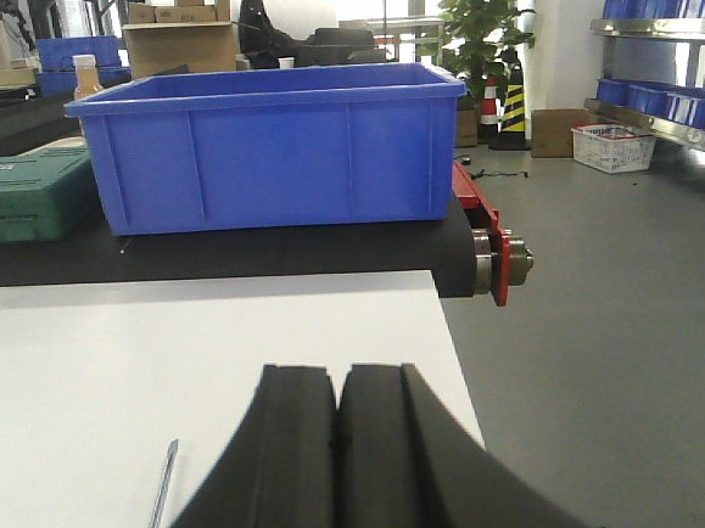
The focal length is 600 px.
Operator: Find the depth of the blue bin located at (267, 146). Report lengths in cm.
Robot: 73
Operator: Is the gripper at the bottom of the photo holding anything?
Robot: No, the gripper's dark fingers are not holding anything.
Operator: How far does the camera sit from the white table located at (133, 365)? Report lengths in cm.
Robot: 57
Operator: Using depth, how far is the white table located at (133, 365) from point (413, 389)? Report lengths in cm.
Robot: 52
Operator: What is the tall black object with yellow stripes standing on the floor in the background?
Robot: A safety cone
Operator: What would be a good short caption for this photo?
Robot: A large blue bin sits on a black conveyor belt beyond a white table in a workspace.
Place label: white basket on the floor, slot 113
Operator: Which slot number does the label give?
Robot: Slot 113
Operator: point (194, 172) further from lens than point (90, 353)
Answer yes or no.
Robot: Yes
